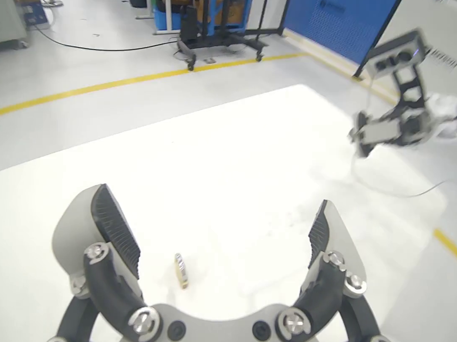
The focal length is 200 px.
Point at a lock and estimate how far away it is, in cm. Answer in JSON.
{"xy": [182, 270], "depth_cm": 30.0}
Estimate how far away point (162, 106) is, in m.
1.645
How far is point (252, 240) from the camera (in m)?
0.357
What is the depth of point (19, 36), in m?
1.846
